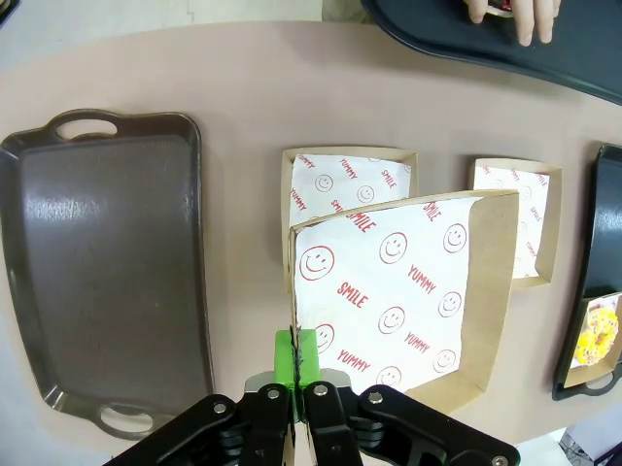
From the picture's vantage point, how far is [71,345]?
37.8 cm

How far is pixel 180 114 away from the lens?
1.021ft

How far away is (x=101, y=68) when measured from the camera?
0.32 meters

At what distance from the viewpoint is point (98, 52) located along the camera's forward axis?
12.35 inches

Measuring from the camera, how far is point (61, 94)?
0.32m

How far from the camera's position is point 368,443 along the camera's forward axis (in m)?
0.09

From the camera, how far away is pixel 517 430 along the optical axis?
1.462 feet

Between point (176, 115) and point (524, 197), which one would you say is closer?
point (176, 115)

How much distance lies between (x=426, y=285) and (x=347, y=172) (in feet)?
0.66

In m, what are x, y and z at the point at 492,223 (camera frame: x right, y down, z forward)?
(0.099, -0.008, 0.174)

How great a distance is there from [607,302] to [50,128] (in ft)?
2.47

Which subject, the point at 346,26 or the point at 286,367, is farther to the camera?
the point at 346,26

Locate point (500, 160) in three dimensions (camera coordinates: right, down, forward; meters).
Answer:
(0.213, -0.087, 0.351)

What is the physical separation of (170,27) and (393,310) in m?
0.37

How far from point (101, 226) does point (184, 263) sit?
4.26 inches

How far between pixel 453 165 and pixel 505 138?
0.259ft

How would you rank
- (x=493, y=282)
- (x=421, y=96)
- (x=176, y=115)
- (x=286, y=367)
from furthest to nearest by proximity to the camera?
(x=421, y=96) → (x=176, y=115) → (x=493, y=282) → (x=286, y=367)

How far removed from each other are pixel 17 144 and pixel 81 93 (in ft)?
0.37

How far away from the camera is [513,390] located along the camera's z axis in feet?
1.39

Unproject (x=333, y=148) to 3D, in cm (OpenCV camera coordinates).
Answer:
(2.3, -9.0, 34.4)

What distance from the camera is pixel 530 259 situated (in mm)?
381

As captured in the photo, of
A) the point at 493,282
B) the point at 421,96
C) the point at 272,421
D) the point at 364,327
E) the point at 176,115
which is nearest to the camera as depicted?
the point at 272,421

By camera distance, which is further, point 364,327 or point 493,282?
point 493,282
